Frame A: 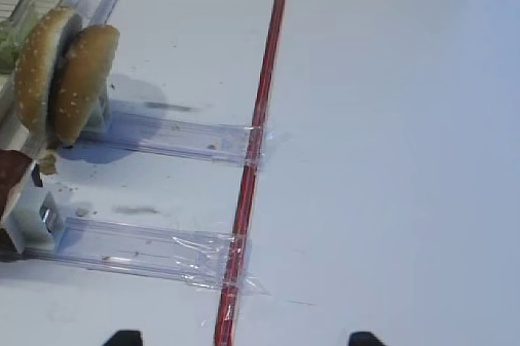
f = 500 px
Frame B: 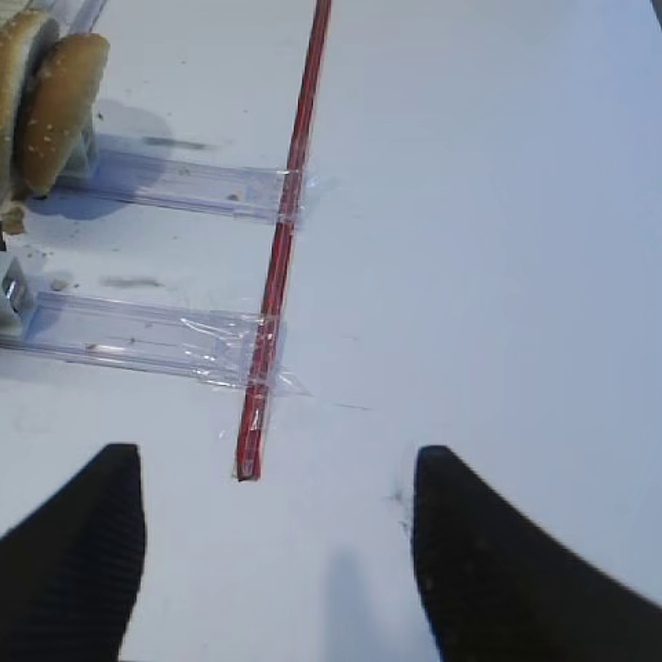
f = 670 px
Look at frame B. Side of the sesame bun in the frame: left.
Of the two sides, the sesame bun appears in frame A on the left.
